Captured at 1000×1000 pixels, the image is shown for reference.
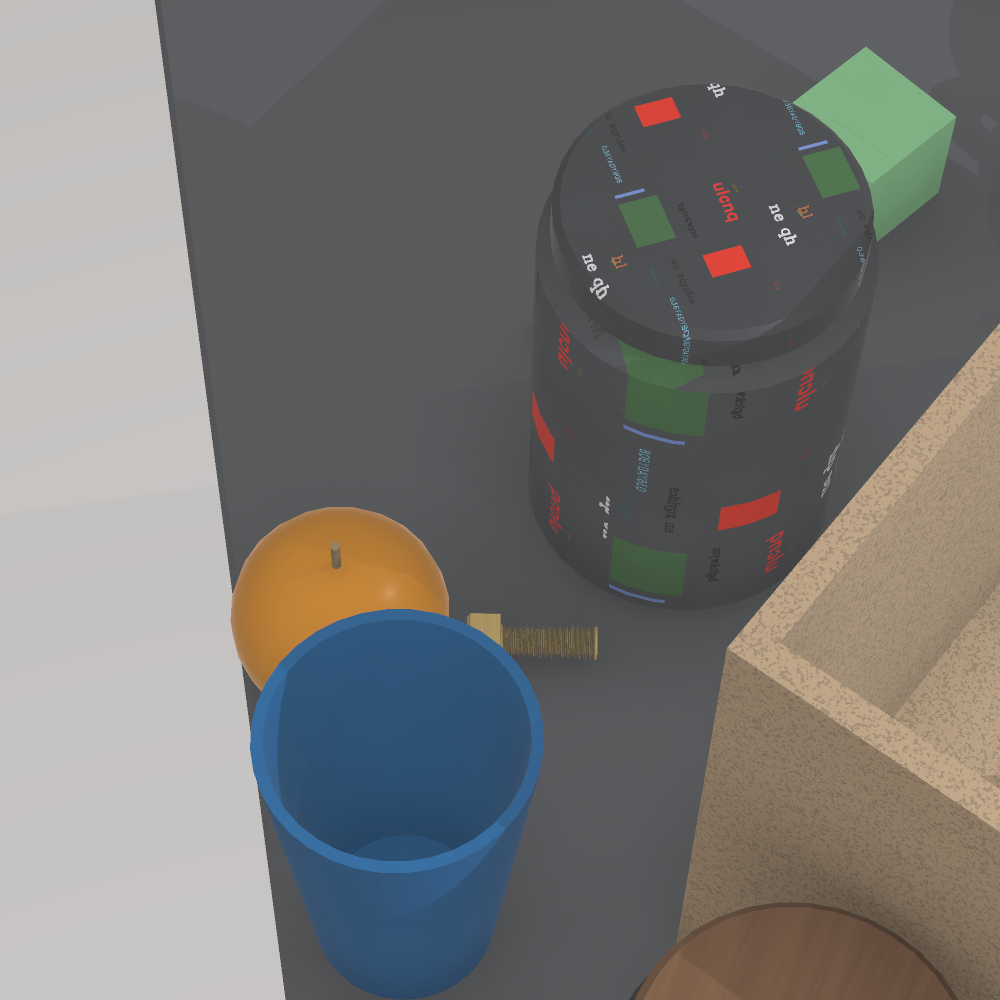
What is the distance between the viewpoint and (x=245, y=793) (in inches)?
58.09

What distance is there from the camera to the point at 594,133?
2.360 ft

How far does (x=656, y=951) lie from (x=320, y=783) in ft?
0.346

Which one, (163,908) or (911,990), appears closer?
(911,990)

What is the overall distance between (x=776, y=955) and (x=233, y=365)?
0.294 meters

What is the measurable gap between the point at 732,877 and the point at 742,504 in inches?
4.32

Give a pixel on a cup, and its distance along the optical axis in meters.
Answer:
(399, 784), 0.742 meters

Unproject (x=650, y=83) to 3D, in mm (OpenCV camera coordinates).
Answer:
(49, -136, 907)

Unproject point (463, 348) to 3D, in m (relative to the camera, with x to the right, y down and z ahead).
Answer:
(-0.011, -0.046, 0.852)

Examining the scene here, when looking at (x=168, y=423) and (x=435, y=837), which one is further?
(x=168, y=423)

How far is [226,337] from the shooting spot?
85.3 cm

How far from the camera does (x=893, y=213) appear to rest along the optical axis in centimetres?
86.9

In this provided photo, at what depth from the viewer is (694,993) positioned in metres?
0.631

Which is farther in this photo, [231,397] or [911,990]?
[231,397]

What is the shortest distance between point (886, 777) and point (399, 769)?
175 mm

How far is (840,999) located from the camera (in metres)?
0.631

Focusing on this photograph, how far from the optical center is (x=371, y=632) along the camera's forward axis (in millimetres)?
683

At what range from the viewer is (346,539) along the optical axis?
0.753 m
